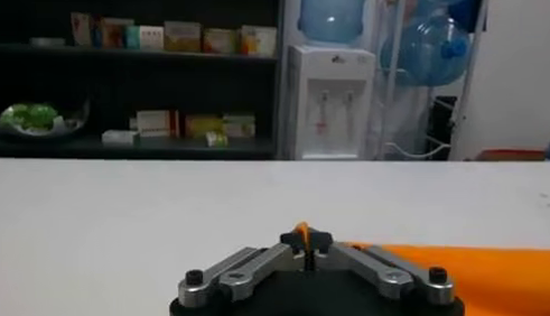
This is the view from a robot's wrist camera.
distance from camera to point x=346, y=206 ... 45.7 centimetres
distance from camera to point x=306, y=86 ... 140.4 centimetres
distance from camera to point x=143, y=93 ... 170.1 centimetres
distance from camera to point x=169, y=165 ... 55.3 centimetres
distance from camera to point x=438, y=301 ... 14.9 centimetres
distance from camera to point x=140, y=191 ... 47.5 centimetres
